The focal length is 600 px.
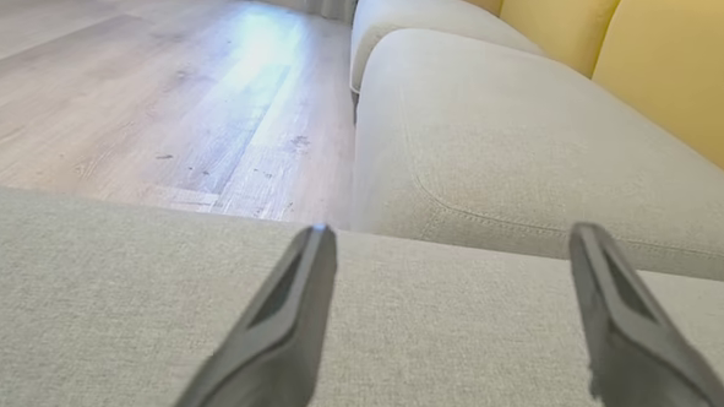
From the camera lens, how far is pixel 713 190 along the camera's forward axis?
73.1 centimetres

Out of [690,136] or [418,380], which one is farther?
[690,136]

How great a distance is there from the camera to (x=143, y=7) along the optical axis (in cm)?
276.5

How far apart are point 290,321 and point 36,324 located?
24.2 centimetres

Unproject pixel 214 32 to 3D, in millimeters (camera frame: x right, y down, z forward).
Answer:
(-611, -724, 2621)

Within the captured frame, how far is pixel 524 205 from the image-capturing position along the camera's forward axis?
0.611 metres

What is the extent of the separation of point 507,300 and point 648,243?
12.85 inches

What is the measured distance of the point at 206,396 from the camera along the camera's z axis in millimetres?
74

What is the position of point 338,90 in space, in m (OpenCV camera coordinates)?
(-0.079, -0.413, 2.201)

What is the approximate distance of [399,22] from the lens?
1.690 metres

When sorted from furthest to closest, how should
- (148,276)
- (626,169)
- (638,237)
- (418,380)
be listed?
(626,169) > (638,237) > (148,276) > (418,380)

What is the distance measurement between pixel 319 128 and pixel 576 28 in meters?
0.820

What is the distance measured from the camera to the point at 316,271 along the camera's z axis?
96mm

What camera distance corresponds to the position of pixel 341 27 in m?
3.321

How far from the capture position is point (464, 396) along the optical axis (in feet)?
0.889

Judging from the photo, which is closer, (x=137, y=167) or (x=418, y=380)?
(x=418, y=380)

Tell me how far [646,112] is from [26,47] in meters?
1.772

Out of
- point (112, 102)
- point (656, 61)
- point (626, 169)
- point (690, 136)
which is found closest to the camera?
point (626, 169)

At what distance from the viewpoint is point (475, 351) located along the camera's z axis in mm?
303

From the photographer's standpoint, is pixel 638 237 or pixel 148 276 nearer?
pixel 148 276

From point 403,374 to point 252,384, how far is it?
0.215 m

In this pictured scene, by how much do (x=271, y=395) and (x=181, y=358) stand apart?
0.209 m

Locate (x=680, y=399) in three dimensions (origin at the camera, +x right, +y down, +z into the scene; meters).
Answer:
(0.037, 0.023, 0.066)
